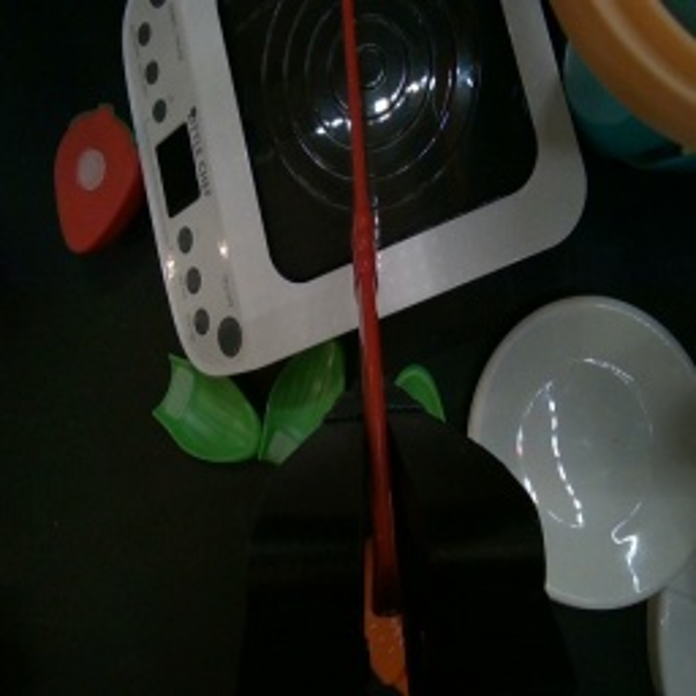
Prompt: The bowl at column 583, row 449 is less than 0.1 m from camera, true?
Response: No.

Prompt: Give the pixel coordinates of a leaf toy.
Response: column 297, row 406

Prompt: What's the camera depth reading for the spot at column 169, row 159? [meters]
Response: 0.182

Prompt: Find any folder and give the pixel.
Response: Not in the image.

